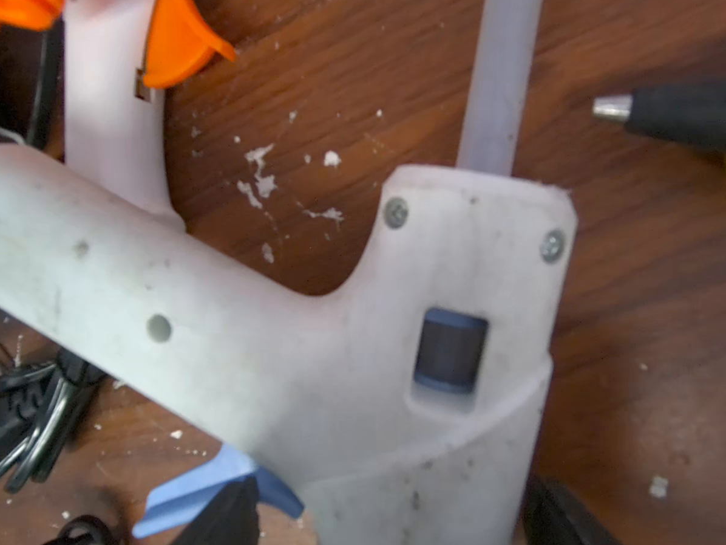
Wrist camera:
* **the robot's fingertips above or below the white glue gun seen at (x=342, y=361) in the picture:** below
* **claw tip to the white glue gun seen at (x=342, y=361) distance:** 1.5 inches
